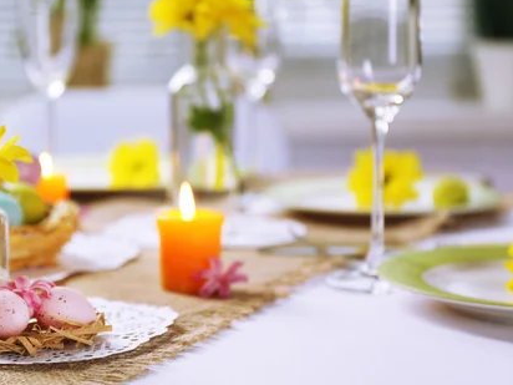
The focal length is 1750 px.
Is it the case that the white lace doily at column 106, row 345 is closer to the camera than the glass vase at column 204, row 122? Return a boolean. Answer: True
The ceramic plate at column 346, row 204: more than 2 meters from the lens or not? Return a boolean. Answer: False
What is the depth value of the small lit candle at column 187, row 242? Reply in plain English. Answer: I'd estimate 1.110 meters.
